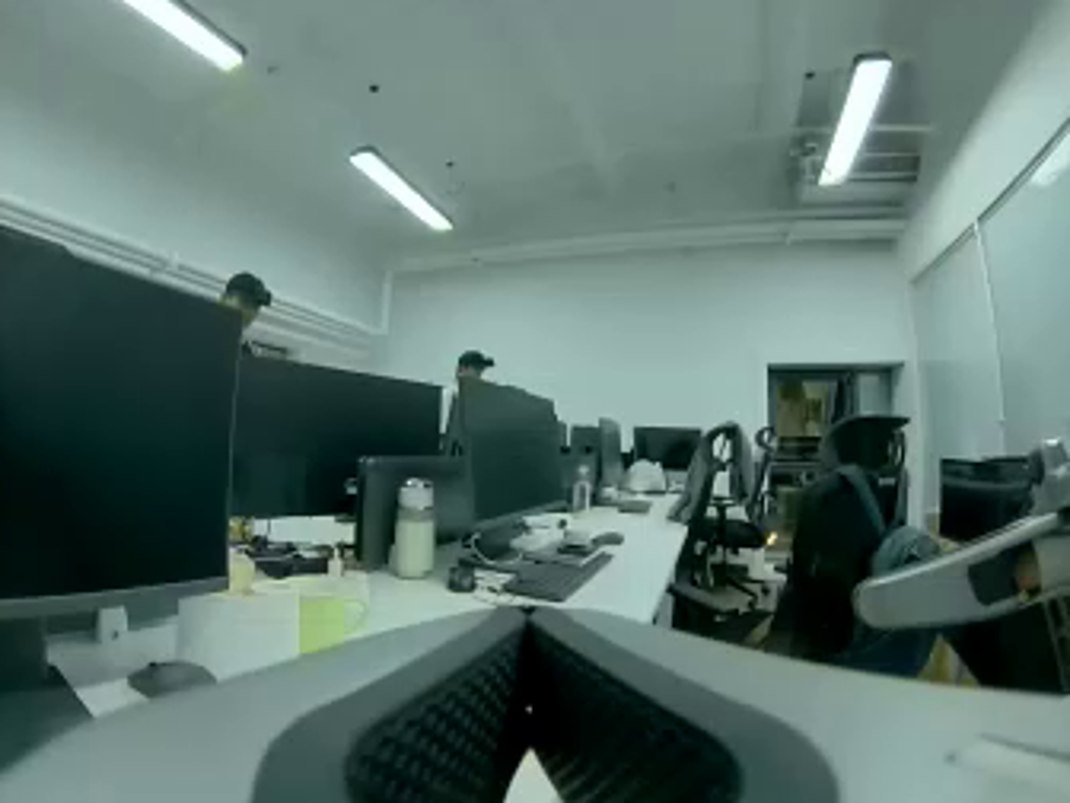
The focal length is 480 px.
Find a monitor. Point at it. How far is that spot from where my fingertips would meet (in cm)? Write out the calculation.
Where the fingertips would meet: pixel (553, 590), depth ≈ 11.0 cm
Monitor: pixel (307, 425), depth ≈ 109.3 cm
Forward = object depth - fingertip depth = 109.3 - 11.0 = 98.3 cm
Right of the fingertips ≈ -52.0 cm
Down from the fingertips ≈ 8.0 cm
Distance = sqrt(forward^2 + right^2 + down^2) = sqrt(98.3^2 + (-52.0)^2 + 8.0^2) = 111.5 cm
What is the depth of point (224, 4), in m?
2.325
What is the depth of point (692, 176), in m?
4.146
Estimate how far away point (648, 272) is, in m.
4.450
